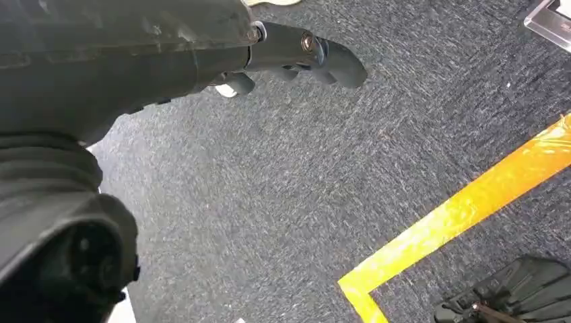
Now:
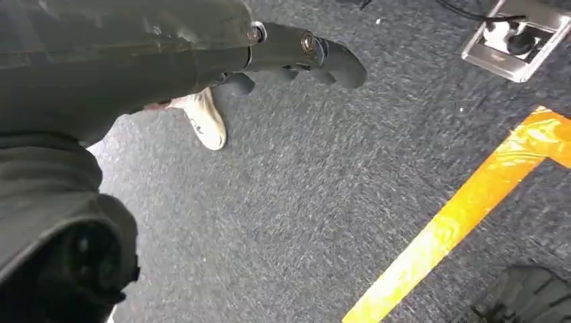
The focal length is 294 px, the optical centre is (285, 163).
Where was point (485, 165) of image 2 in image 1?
[521, 150]
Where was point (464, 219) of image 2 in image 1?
[485, 202]
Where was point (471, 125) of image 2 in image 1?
[515, 104]
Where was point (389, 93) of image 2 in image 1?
[428, 57]
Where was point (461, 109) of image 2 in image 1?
[508, 84]
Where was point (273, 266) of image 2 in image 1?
[276, 222]
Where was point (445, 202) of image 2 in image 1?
[467, 182]
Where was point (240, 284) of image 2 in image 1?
[240, 234]
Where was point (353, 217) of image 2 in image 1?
[365, 185]
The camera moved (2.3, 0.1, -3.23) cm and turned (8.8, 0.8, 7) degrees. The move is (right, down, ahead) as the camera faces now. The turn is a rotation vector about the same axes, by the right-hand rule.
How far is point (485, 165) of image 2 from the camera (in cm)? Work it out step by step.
Same point in image 1: (521, 150)
Lens distortion: small
Corrected for the turn = (521, 150) rotated by (-8.8, -0.8, -7) degrees = (513, 167)
Disparity in x = 513 - 485 = 28 px
Pixels from centre = 513 - 285 = 228 px
Depth = (focal length × move right - pixels from centre × move ahead) / disparity = (294 × 2.3 - 228 × (-3.23)) / 28 = (676.2 - (-736.44)) / 28 = 1412.64 / 28 = 50.5 cm
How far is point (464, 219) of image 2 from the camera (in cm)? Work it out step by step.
Same point in image 1: (485, 202)
Lens distortion: small
Corrected for the turn = (485, 202) rotated by (-8.8, -0.8, -7) degrees = (490, 223)
Disparity in x = 490 - 464 = 26 px
Pixels from centre = 490 - 285 = 205 px
Depth = (focal length × move right - pixels from centre × move ahead) / disparity = (294 × 2.3 - 205 × (-3.23)) / 26 = (676.2 - (-662.15)) / 26 = 1338.35 / 26 = 51.5 cm
